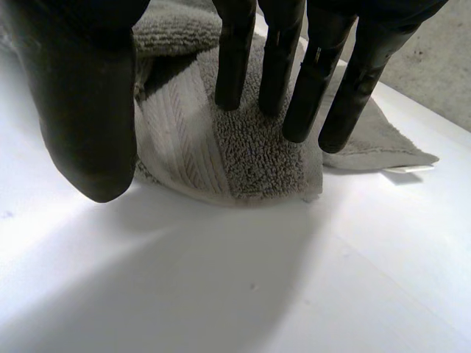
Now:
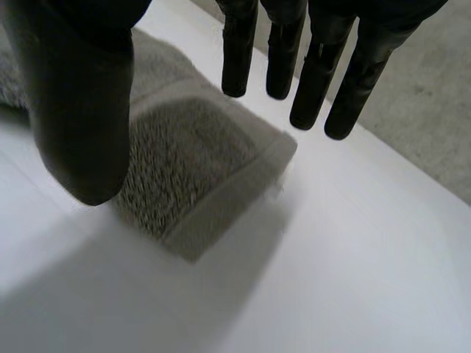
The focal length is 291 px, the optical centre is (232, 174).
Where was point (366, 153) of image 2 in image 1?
out of view
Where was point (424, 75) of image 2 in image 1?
out of view
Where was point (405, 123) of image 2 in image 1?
out of view
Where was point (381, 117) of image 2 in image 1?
out of view
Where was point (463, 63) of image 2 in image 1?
out of view
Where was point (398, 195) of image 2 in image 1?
out of view
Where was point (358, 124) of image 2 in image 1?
[470, 133]
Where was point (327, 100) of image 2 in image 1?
[432, 111]
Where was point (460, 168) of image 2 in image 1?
out of view
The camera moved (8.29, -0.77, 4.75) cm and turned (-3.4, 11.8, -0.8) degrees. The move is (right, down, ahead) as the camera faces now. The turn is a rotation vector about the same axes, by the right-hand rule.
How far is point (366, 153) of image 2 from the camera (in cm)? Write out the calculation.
In image 1: out of view, so can't triangulate
Estimated depth ≈ 46.0 cm
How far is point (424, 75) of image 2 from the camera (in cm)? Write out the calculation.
In image 1: out of view, so can't triangulate
Estimated depth ≈ 49.2 cm
